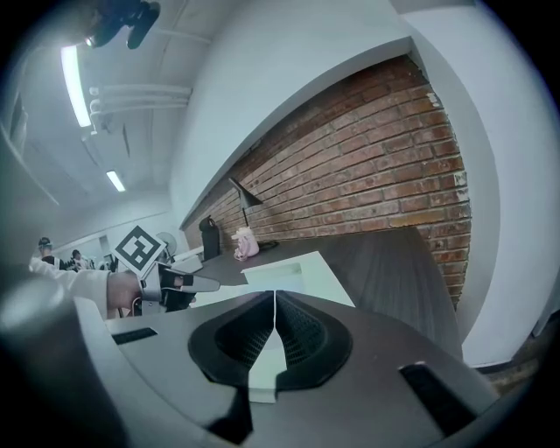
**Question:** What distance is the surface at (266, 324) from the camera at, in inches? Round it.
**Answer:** It's roughly 4 inches from the lens.

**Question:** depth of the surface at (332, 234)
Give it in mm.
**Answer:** 644 millimetres.

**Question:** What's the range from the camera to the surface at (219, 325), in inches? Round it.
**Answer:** Roughly 2 inches from the viewpoint.

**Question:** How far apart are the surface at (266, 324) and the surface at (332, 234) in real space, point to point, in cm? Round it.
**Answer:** My estimate is 62 centimetres.

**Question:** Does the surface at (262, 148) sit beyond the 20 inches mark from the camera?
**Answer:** Yes.

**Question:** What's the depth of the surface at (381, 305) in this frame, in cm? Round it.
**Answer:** Close to 17 centimetres.

